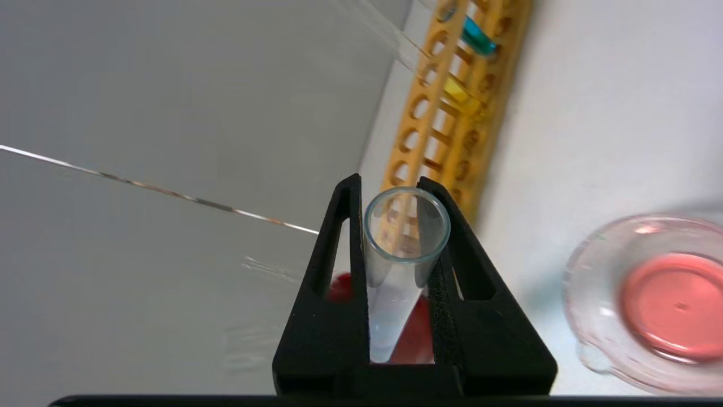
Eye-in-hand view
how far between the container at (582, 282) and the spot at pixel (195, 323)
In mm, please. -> 396 millimeters.
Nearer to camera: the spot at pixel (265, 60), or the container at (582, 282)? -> The container at (582, 282).
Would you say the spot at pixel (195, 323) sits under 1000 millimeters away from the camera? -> Yes.
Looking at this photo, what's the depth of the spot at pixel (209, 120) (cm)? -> 40.4 centimeters.
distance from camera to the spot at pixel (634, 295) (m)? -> 0.218 meters.
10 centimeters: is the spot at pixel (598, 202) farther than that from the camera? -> Yes.
